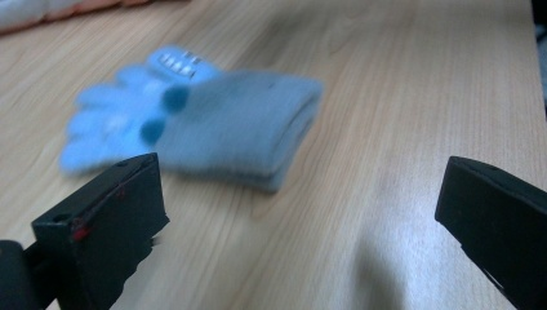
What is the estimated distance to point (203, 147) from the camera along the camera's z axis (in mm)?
136

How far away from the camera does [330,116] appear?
0.163 m

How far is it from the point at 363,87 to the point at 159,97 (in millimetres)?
124

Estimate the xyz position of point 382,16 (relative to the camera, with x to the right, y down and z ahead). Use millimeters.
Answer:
(85, -109, 217)

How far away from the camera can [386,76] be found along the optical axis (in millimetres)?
179

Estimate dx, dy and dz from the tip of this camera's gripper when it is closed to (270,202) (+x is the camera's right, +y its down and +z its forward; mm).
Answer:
(-11, 15, 21)

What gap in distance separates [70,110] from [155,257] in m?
0.119

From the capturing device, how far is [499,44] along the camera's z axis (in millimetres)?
191

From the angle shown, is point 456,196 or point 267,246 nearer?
point 456,196

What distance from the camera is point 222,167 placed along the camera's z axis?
134 mm

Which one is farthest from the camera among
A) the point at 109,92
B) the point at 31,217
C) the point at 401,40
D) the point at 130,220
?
the point at 401,40

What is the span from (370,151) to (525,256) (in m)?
0.087

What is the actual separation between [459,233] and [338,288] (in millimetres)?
51

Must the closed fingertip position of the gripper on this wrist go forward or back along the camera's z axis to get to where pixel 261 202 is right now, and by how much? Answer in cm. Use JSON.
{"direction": "forward", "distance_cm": 2.2}

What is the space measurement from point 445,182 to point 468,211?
0.011 meters

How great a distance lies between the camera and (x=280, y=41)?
0.671 ft

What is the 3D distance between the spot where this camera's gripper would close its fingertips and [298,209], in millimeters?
26

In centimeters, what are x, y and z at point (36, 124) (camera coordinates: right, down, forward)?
(-14.5, -1.9, 17.0)

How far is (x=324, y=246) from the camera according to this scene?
122mm

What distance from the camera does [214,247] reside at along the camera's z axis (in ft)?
0.408

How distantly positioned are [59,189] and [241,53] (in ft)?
0.451

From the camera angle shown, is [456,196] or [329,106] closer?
[456,196]

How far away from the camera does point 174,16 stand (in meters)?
0.230

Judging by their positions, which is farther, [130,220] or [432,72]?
[432,72]

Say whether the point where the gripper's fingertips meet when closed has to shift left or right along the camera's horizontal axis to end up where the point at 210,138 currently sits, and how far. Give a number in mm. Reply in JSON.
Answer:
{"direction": "left", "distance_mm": 40}

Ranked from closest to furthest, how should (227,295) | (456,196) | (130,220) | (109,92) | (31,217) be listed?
1. (130,220)
2. (456,196)
3. (227,295)
4. (31,217)
5. (109,92)

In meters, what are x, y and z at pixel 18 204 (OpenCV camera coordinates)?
(-0.129, 0.025, 0.141)
